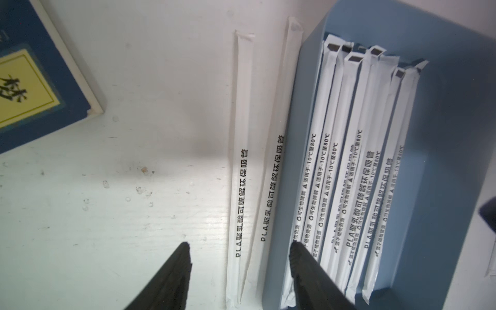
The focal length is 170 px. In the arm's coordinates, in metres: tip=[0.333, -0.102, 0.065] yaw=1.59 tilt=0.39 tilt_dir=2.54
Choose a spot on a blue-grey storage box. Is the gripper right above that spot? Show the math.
Blue-grey storage box: at (450, 139)
Spot straight below the gripper: (230, 204)
Offset right in the image ≈ 0.231 m
Offset up in the image ≈ 0.050 m
Image right, in the arm's axes = (cos(yaw), sin(yaw)) = (cos(1.59), sin(1.59)) = (-0.019, 1.000)
Image up, in the arm's axes = (-sin(yaw), cos(yaw)) = (-1.000, -0.019)
Move = offset right * image right + offset up * image up = 0.231 * (-0.019, 1.000) + 0.050 * (-1.000, -0.019) = (-0.054, 0.230) m
Goal = tip + move = (0.333, -0.102) + (-0.054, 0.230) = (0.279, 0.128) m
Length of the move = sqrt((-0.054)^2 + 0.230^2) = 0.236 m
Lined up (within 0.02 m)? 0.236 >= 0.02, so no
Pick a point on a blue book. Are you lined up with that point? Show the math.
Blue book: at (47, 97)
Spot straight below the gripper: (230, 204)
Offset right in the image ≈ -0.110 m
Offset up in the image ≈ 0.079 m
Image right, in the arm's axes = (cos(yaw), sin(yaw)) = (cos(1.59), sin(1.59)) = (-0.019, 1.000)
Image up, in the arm's axes = (-sin(yaw), cos(yaw)) = (-1.000, -0.019)
Move = offset right * image right + offset up * image up = -0.110 * (-0.019, 1.000) + 0.079 * (-1.000, -0.019) = (-0.077, -0.112) m
Goal = tip + move = (0.333, -0.102) + (-0.077, -0.112) = (0.256, -0.214) m
Length of the move = sqrt((-0.077)^2 + (-0.112)^2) = 0.136 m
Lined up (within 0.02 m)? 0.136 >= 0.02, so no
